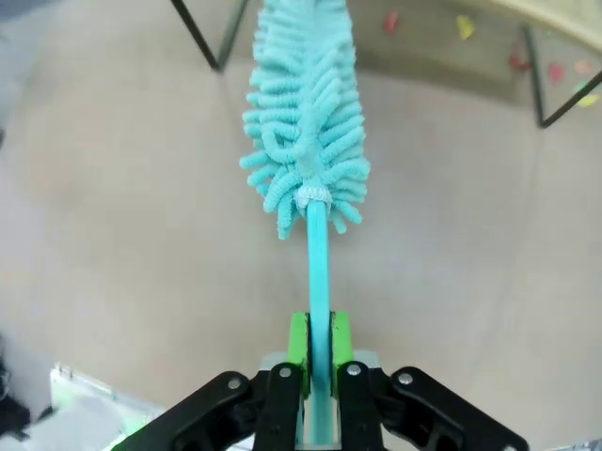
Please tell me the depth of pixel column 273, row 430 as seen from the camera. 7.9 centimetres.
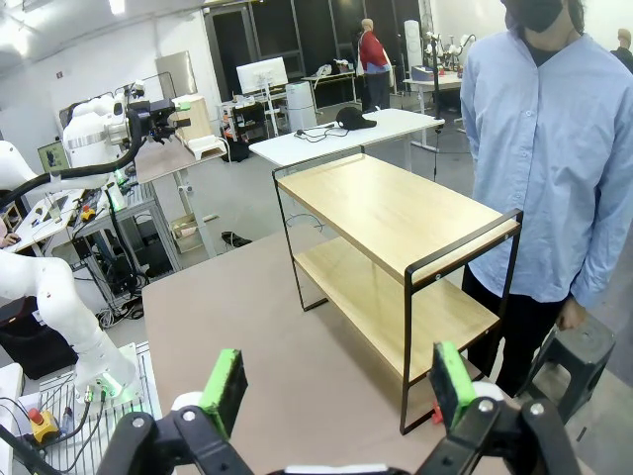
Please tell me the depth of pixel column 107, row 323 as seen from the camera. 236.0 centimetres.
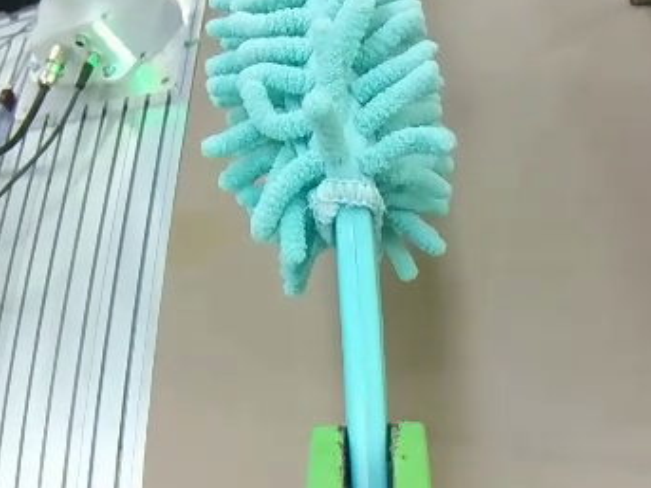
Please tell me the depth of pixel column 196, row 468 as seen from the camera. 44.9 centimetres.
